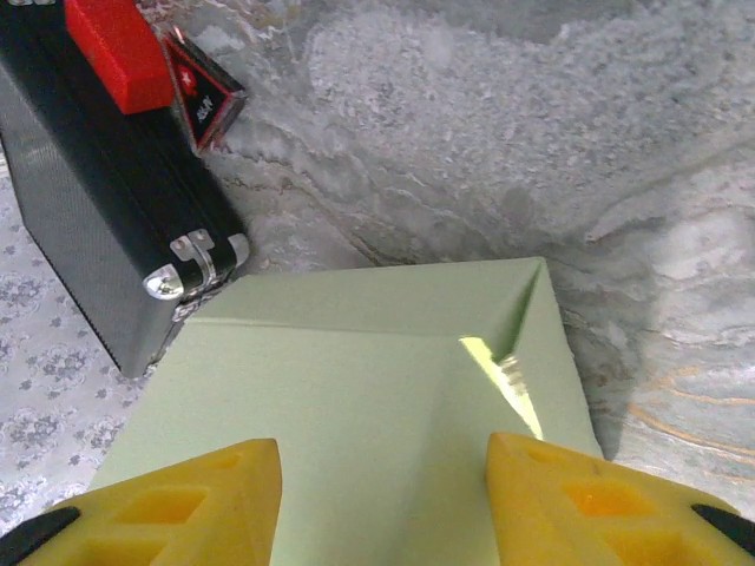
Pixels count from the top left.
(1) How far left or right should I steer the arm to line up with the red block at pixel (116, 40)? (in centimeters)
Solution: 13.9cm left, approximately.
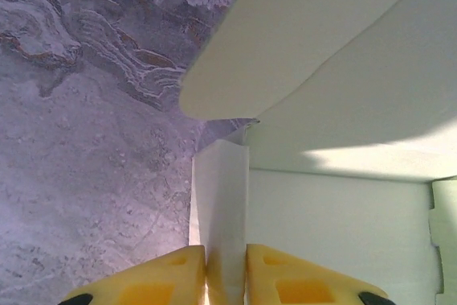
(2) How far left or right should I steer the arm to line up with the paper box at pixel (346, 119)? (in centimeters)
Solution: 3.7cm right, approximately.
